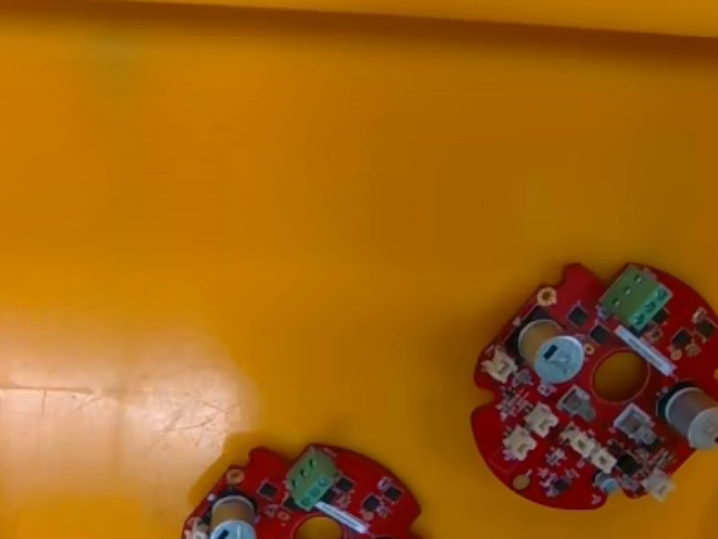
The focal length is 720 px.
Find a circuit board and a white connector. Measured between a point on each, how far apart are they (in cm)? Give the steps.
Circuit board: pixel (569, 443), depth ≈ 24.5 cm
White connector: pixel (541, 419), depth ≈ 24.1 cm
Gap in the image plane ≈ 1.4 cm
Depth gap = 24.5 − 24.1 = 0.4 cm
Distance = √(gap in the image plane² + depth gap²) = √(1.4² + 0.4²) = 1.5 cm
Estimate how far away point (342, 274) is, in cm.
23.3
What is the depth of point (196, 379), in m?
0.250
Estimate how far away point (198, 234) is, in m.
0.227
